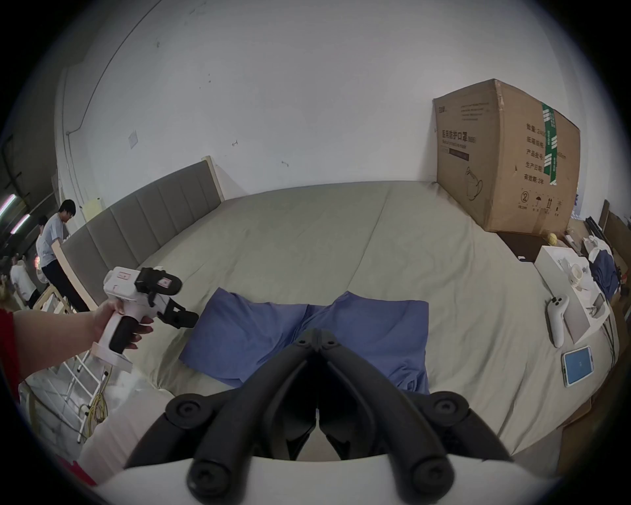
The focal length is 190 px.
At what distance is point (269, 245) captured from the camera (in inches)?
22.61

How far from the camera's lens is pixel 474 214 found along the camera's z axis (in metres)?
0.514

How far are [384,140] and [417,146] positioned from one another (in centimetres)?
19.4

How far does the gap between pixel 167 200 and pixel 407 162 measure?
141.6 centimetres

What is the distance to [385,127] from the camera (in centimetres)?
83.7

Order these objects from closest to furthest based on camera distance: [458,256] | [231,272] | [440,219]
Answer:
[458,256]
[231,272]
[440,219]

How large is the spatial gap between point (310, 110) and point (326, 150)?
257mm

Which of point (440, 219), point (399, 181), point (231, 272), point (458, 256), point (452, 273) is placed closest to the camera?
point (452, 273)

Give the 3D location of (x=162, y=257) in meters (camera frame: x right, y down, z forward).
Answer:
(-0.725, 0.024, 0.695)

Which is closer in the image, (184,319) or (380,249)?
(184,319)

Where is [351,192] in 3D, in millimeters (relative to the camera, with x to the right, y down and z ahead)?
(180, -297, 877)

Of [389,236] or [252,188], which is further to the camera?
[252,188]

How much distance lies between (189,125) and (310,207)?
1.258 metres

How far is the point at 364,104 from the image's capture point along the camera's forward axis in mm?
787

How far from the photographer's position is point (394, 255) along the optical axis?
1.417 ft

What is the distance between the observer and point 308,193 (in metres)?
0.981

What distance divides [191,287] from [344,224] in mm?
517

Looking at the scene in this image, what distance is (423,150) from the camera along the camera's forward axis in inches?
33.51

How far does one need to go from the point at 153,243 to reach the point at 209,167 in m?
0.712

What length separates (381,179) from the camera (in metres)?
1.031

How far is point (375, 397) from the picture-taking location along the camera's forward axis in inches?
1.94

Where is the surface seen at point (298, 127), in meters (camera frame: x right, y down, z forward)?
(-0.100, -0.742, 0.945)

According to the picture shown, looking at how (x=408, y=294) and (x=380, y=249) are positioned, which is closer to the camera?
(x=408, y=294)
